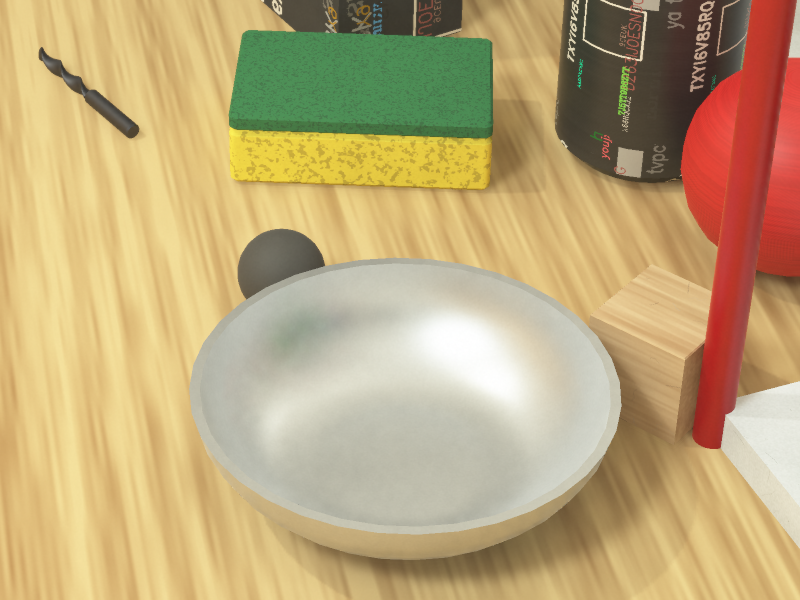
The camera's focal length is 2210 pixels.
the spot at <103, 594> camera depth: 59.9 cm.
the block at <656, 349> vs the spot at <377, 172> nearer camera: The block at <656, 349>.
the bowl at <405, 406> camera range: 65.9 cm.
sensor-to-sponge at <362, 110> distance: 74.5 cm.
